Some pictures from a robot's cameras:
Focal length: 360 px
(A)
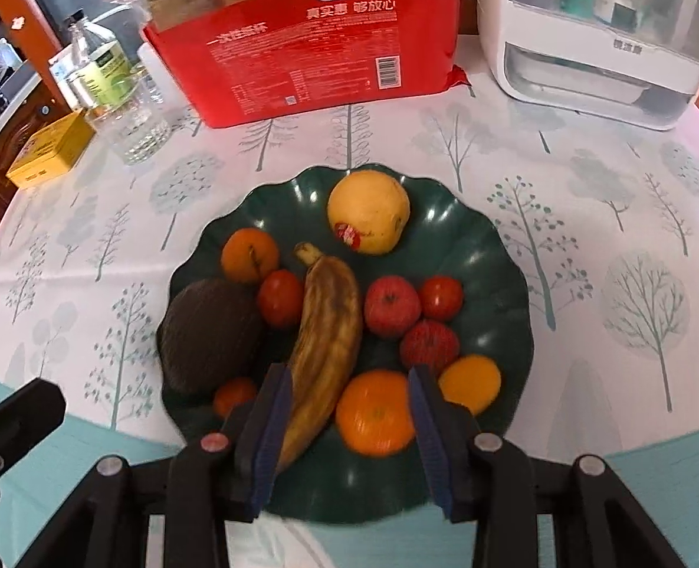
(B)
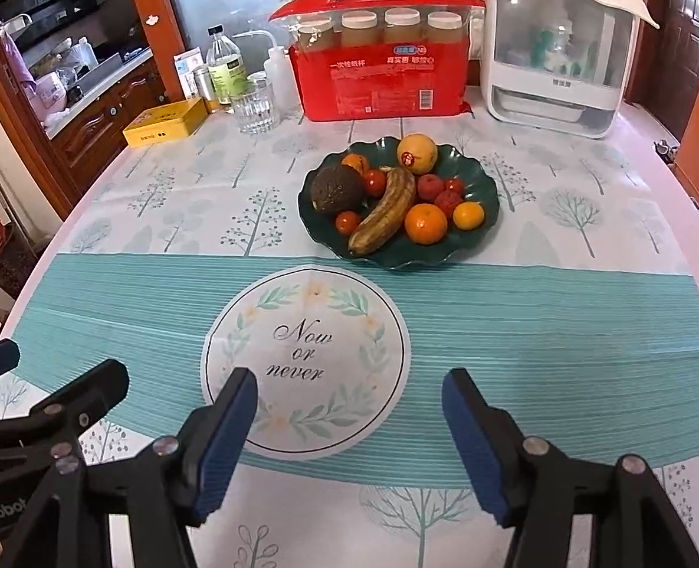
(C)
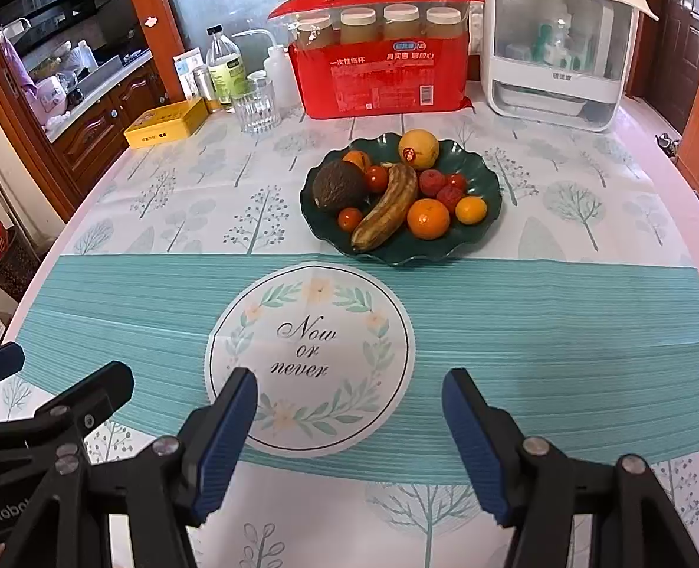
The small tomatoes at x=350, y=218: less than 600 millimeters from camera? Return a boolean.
True
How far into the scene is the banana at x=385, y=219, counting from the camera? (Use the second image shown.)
Close to 371 millimeters.
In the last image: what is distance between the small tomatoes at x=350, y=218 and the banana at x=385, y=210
Best guess: 43 millimeters.
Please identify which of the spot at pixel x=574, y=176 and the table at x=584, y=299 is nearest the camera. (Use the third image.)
Closer: the table at x=584, y=299
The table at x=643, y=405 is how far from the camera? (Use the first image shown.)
Its depth is about 174 millimeters.
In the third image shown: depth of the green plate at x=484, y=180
The camera is 411 millimeters from the green plate at x=484, y=180.
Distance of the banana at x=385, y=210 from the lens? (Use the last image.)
Roughly 371 millimeters.
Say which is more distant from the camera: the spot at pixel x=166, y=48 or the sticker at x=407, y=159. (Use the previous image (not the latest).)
The spot at pixel x=166, y=48, by depth.
